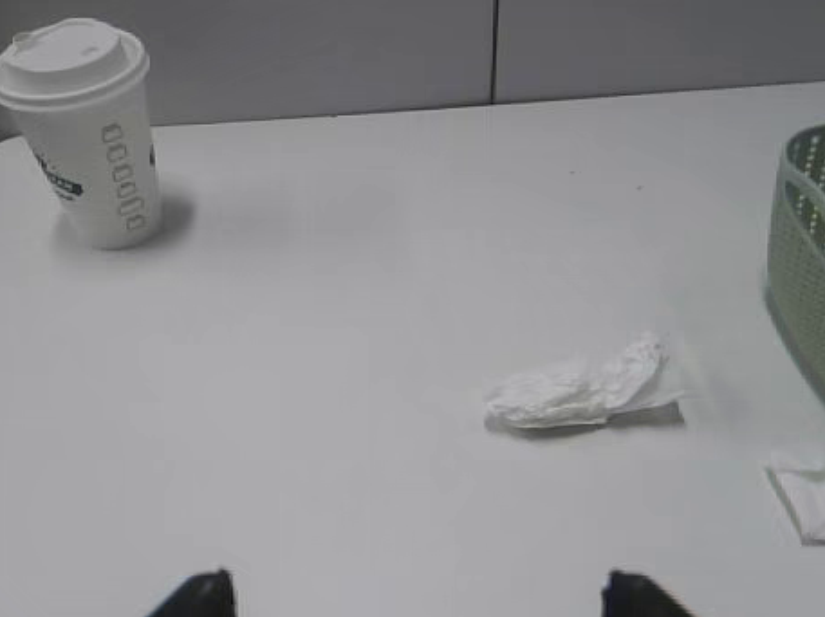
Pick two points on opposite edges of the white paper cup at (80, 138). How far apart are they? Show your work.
Real span: about 7.5 cm
Endpoints: (39, 164), (145, 99)
Span in pixels = sqrt((145 - 39)^2 + (164 - 99)^2) = 124 px
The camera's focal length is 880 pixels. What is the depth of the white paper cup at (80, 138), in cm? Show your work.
Depth = focal length * real span / span in pixels = 880 * 7.5 / 124 = 53.2 cm
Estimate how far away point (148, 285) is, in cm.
55.8
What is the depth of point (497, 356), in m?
0.503
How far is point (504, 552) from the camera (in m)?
0.411
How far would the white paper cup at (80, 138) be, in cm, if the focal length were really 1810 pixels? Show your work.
Depth = focal length * real span / span in pixels = 1810 * 7.5 / 124 = 109.5 cm
